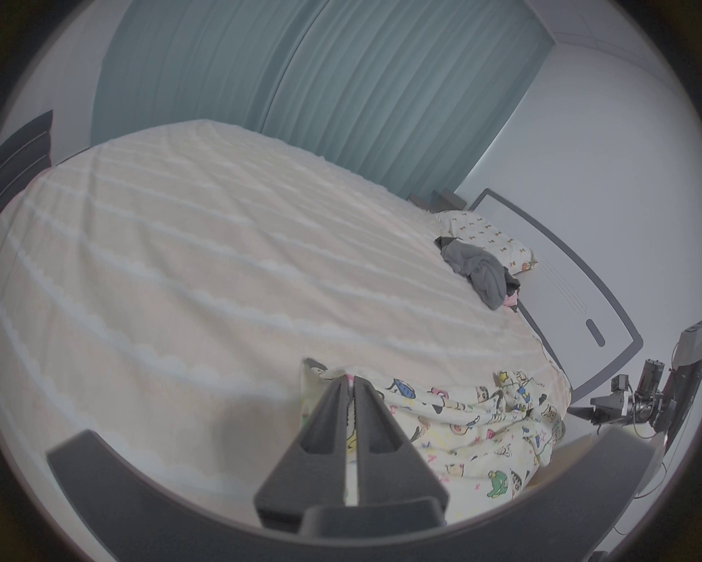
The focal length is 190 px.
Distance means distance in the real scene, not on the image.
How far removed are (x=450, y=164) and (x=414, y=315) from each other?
5.727 ft

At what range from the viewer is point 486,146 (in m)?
1.250

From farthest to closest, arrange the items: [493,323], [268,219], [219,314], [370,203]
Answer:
[370,203] → [493,323] → [268,219] → [219,314]

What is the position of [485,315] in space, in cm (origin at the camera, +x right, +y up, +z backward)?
(41.2, -10.6, -49.5)

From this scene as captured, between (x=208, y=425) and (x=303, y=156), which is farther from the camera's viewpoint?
(x=303, y=156)

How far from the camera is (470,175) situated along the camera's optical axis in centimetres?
141.6

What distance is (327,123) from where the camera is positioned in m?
1.063

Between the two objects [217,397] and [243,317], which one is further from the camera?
[243,317]

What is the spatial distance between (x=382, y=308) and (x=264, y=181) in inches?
15.91

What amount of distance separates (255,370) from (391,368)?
15.1 centimetres

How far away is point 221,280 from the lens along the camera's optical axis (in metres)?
0.188

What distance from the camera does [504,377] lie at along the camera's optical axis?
29.4cm

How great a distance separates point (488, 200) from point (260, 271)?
1.677 meters

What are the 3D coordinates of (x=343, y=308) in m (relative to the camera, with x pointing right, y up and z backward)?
(-0.008, -0.036, -0.249)

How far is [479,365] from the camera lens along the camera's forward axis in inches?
12.22

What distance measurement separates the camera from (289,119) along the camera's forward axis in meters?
0.996

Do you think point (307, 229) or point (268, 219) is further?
point (307, 229)

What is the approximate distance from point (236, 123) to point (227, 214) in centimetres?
125.9

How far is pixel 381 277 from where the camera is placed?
34.7cm

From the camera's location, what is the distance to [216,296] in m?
0.173

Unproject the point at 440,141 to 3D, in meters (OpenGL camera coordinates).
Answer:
(0.753, 1.156, -1.254)

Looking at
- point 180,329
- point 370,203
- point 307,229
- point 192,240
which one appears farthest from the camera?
point 370,203

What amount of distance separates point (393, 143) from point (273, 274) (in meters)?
1.483
